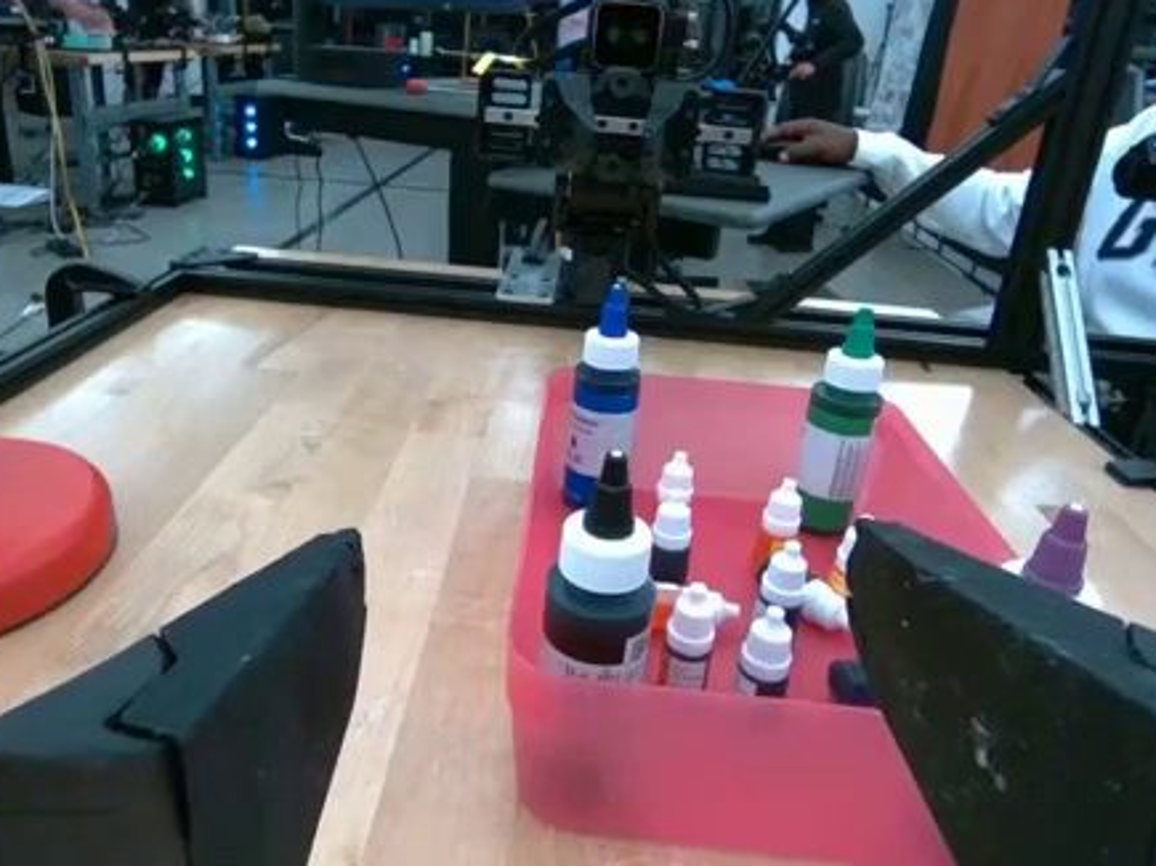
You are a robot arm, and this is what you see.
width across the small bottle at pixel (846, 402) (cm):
3.2
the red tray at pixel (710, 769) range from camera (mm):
257
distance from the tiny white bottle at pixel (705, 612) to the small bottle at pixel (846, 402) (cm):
15.9
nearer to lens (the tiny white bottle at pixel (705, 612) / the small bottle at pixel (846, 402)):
tiny white bottle
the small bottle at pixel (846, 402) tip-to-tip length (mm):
117
